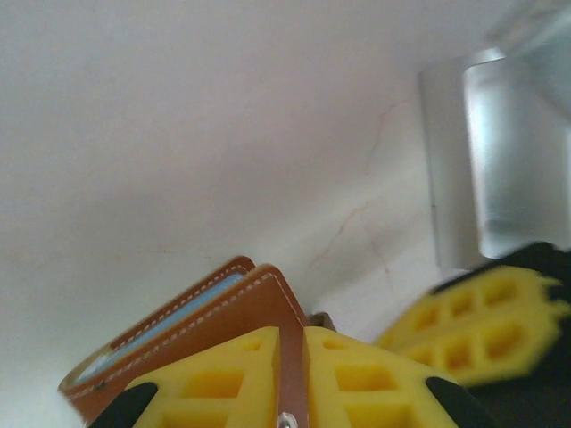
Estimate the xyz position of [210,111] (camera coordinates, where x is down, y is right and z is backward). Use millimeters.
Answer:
(-40, -30, -138)

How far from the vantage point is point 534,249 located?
101 millimetres

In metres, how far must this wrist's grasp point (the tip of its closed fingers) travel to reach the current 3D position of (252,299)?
0.026

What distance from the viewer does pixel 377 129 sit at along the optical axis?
17.3 cm

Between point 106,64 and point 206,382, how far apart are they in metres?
0.112

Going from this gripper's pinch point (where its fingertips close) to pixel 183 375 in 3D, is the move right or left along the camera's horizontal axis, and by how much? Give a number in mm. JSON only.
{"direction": "left", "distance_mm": 21}

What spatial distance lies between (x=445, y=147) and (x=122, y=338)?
0.558ft

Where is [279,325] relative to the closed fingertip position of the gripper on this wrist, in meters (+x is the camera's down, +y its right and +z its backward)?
(0.002, -0.004, -0.023)

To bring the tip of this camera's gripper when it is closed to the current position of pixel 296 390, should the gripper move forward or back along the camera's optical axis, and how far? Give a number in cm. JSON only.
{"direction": "forward", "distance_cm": 3.0}

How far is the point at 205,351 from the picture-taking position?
7.6cm

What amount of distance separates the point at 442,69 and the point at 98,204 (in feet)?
0.557

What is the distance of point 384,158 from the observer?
17.5 centimetres

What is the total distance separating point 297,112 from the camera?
0.155m

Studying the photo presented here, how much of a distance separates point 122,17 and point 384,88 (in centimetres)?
12.0

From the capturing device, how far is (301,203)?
0.508ft

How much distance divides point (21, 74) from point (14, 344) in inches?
3.42

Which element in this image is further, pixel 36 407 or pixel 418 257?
pixel 418 257

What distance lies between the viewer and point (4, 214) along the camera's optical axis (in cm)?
11.0

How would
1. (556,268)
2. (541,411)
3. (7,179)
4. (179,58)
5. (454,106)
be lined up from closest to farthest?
(541,411) < (556,268) < (7,179) < (179,58) < (454,106)

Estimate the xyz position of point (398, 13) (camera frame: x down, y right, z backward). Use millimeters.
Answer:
(-104, 58, -180)

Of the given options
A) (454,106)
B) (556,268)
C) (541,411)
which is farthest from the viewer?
(454,106)

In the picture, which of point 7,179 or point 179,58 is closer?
point 7,179

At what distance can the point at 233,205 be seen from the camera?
0.142 metres

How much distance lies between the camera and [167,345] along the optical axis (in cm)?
10.7

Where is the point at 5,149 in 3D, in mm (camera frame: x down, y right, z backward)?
(-20, -89, -110)

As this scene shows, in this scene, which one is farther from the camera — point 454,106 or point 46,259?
point 454,106
